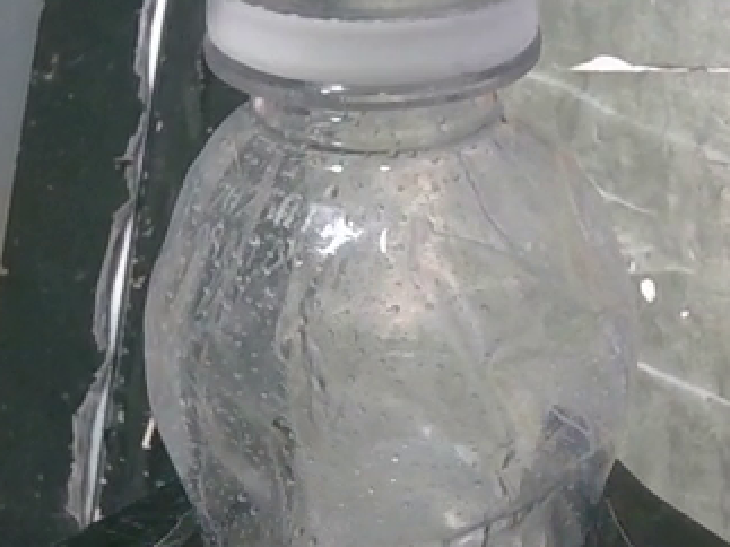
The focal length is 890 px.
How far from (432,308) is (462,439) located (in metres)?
0.013

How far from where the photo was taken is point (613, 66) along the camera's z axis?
1.086ft

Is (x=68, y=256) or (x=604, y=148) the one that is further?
(x=68, y=256)

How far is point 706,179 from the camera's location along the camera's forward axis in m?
0.312

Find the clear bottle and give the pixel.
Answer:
[385,401]

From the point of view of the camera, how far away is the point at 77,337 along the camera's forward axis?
13.84 inches

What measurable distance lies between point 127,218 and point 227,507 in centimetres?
28.2

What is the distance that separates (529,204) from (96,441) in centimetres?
28.8

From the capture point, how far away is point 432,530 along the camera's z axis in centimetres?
8.6

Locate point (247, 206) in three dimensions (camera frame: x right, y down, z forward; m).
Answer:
(-0.011, -0.006, 0.085)

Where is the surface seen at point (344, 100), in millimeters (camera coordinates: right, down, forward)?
(-2, -15, 79)

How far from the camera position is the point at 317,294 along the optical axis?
0.271ft

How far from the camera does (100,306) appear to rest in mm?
353

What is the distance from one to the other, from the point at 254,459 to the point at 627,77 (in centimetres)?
28.0

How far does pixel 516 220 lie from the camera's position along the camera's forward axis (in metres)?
0.086

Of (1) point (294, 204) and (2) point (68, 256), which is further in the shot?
(2) point (68, 256)

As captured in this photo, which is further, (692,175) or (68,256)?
(68,256)

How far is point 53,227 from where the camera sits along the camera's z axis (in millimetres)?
366
